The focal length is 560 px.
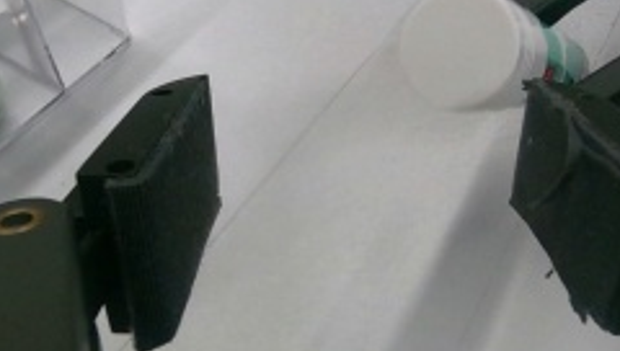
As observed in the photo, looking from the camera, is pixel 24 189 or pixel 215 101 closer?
pixel 24 189

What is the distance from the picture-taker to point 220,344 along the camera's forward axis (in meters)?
0.183

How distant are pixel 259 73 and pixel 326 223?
0.080 metres

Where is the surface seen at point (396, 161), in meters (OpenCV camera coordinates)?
(0.036, -0.006, 0.229)

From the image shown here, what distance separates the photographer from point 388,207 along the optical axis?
0.711 feet

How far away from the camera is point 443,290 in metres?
0.199

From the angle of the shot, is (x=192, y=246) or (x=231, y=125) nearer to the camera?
(x=192, y=246)

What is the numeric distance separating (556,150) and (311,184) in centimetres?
13.3

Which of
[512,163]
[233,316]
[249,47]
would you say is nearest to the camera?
[233,316]

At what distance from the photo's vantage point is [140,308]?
0.086 meters

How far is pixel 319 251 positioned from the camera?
0.204 metres

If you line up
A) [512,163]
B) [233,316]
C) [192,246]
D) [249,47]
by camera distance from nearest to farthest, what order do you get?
1. [192,246]
2. [233,316]
3. [512,163]
4. [249,47]

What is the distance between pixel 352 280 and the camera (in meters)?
0.199

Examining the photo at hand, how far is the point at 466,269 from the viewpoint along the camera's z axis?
0.204 m

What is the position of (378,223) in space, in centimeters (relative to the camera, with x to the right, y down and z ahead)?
(2.6, 1.8, 21.2)

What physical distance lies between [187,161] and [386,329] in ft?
0.384

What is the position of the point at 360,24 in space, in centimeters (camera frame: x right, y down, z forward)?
(2.5, -7.4, 27.4)

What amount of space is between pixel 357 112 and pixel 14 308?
0.192 m

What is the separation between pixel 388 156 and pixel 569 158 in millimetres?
141

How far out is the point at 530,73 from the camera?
0.151m

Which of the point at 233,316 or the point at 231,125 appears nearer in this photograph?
the point at 233,316

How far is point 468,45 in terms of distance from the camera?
14.7 centimetres

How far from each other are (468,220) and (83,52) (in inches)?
6.77
